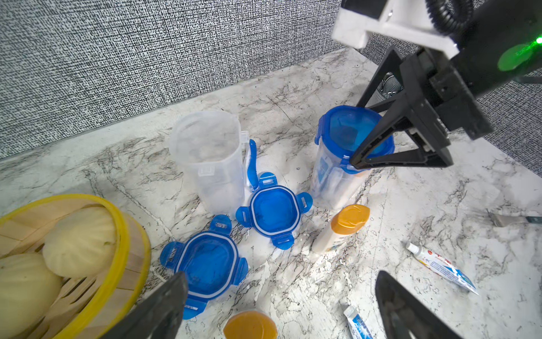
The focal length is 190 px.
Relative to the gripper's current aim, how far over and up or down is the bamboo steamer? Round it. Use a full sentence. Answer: To line the gripper up with the bamboo steamer, it should move 18cm left and 10cm down.
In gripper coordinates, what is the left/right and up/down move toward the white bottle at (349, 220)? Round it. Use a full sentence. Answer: To center the white bottle at (349, 220) on the tool axis, the gripper moves 7cm right and 4cm down.
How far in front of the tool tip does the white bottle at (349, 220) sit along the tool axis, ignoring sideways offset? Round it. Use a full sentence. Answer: Depth-wise, along the approach, the white bottle at (349, 220) lies in front of the fingers by 9cm.
